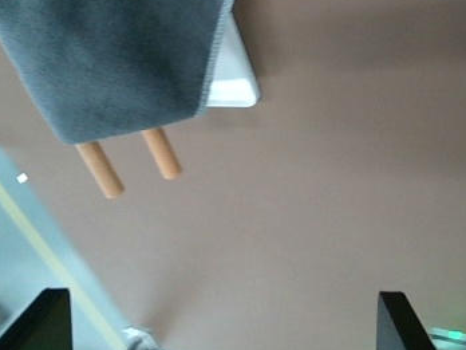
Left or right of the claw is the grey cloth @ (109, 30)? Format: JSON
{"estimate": "left"}
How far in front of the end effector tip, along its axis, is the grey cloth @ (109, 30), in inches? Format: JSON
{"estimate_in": 6.8}
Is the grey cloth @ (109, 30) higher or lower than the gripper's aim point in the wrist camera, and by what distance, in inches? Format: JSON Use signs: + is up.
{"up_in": 3.7}
